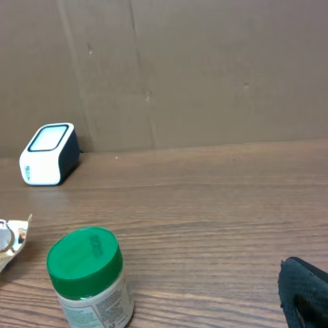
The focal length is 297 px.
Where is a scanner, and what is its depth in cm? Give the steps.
Pixel: (47, 152)
Edge pixels: (19, 157), (80, 152)
Span in the image = √((80 - 19)² + (157 - 152)²) = 61 px
Physical span ≈ 12.3 cm
Depth = focal length · physical span / span in the image = 297 · 12.3 / 61 = 59.9 cm
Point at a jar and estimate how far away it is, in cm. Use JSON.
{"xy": [88, 272], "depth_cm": 24.0}
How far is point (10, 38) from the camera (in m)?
0.632
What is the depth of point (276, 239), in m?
0.351
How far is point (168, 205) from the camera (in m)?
0.454
